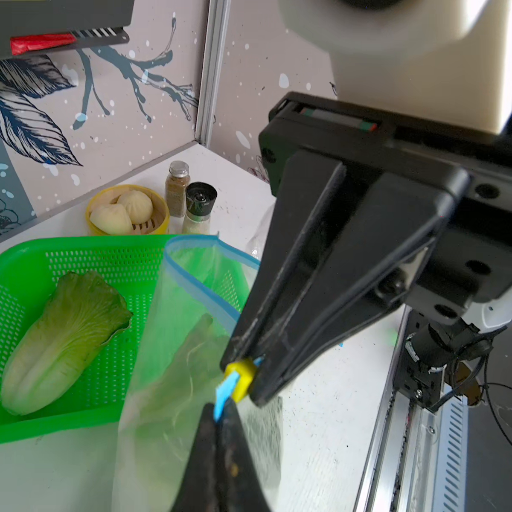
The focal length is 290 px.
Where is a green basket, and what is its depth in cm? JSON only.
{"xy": [21, 276], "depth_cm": 44.2}
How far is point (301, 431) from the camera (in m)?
0.428
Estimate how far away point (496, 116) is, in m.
0.079
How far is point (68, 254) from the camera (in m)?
0.468
